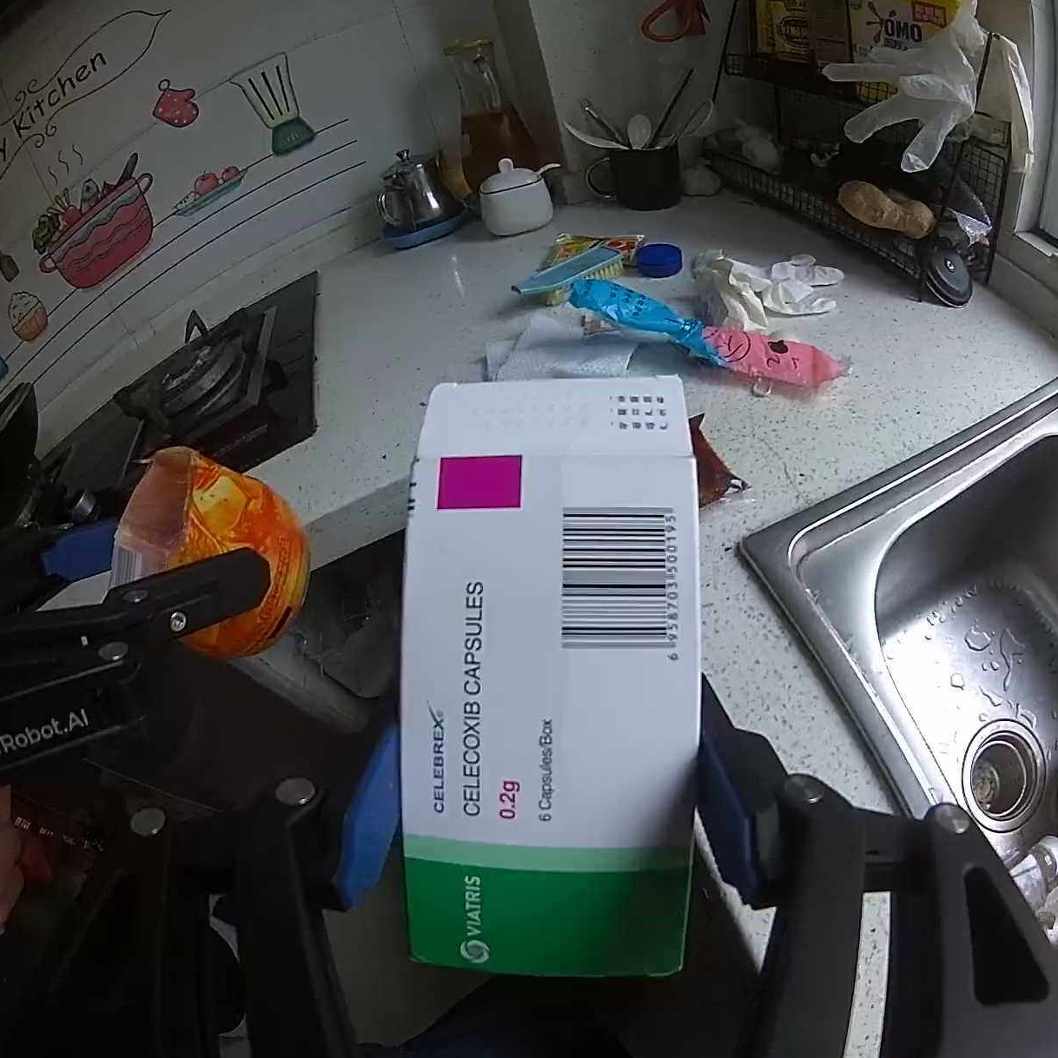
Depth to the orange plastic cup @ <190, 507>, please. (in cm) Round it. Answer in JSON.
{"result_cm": 13}
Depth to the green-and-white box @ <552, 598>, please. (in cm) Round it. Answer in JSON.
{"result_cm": 10}
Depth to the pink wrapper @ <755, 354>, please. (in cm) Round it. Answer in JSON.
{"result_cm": 34}
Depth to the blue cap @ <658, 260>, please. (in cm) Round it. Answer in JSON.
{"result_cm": 44}
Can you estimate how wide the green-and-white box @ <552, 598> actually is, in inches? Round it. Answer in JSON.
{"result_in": 2}
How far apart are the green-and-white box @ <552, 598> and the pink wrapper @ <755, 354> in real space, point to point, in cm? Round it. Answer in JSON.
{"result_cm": 32}
